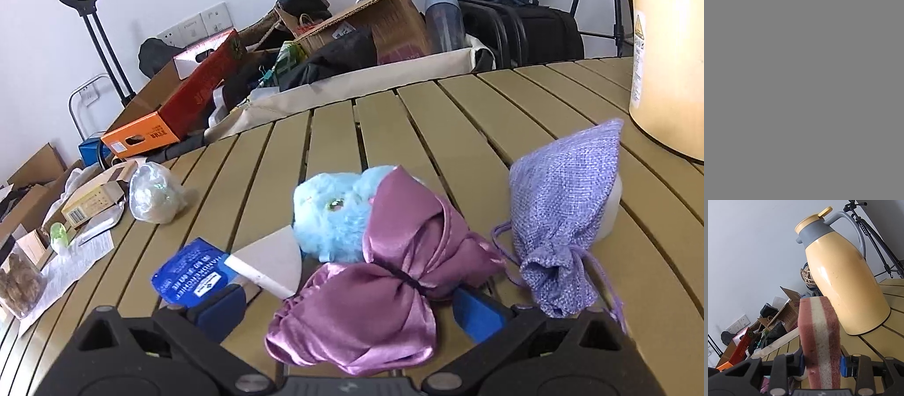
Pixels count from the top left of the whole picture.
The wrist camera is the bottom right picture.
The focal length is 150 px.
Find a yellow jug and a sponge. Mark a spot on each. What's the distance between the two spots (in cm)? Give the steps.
Yellow jug: at (842, 280), depth: about 32.2 cm
Sponge: at (820, 341), depth: about 10.6 cm
Offset across the image: about 10.1 cm
Depth offset = 32.2 - 10.6 = 21.6 cm
Straight-line distance = sqrt(offset across the image^2 + depth offset^2) = sqrt(10.1^2 + 21.6^2) = 23.8 cm
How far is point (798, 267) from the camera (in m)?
1.15
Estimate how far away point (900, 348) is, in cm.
23.6
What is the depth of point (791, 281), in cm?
116.4
